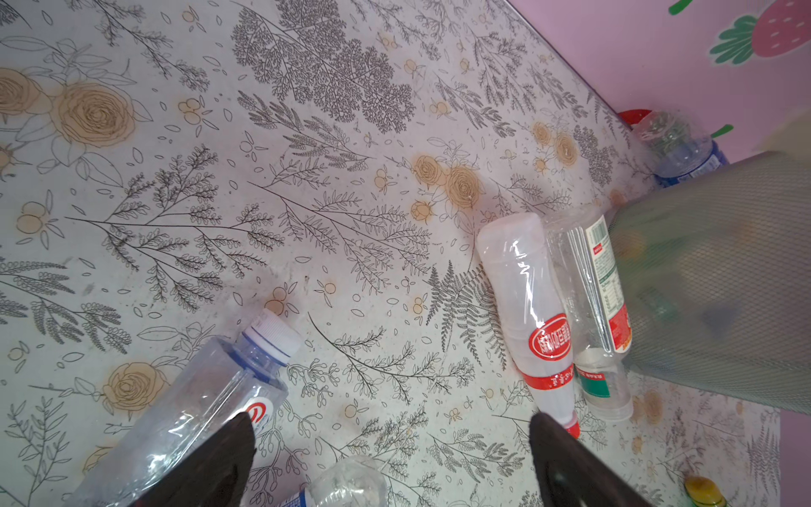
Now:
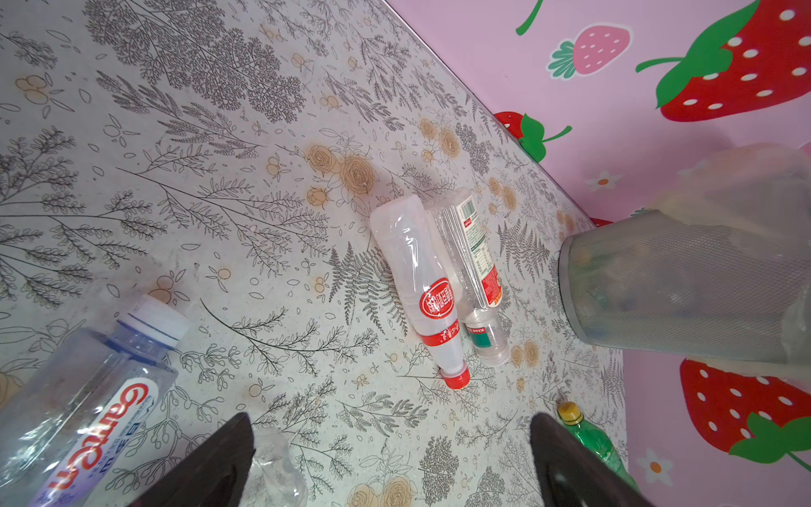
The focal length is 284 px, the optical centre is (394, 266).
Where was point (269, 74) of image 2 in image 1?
[382, 84]
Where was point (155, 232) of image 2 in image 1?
[274, 244]
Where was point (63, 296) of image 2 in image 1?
[200, 301]
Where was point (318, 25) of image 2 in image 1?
[432, 28]
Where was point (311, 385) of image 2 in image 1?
[403, 413]
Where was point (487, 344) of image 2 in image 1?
[604, 394]
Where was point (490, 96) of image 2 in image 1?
[615, 93]
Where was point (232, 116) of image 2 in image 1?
[347, 128]
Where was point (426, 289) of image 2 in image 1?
[539, 325]
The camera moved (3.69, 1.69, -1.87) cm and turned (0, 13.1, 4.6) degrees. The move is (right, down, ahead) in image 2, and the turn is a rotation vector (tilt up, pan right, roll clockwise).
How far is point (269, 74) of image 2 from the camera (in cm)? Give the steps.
In image 1: (382, 84)
Lens distortion: small, but non-square pixels can throw off triangulation
Depth: about 27.1 cm
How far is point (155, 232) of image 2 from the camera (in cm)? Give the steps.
In image 1: (274, 244)
Lens distortion: small
Corrected for the turn = (274, 244) rotated by (0, -13.1, -4.6) degrees = (186, 255)
Parallax in x = 186 - 155 = 31 px
Pixels from centre = 186 - 394 = -208 px
Depth = (focal length * move right - pixels from centre * move ahead) / parallax = (284 * 3.69 - (-208) * (-1.87)) / 31 = (1047.96 - 388.96) / 31 = 659 / 31 = 21.3 cm
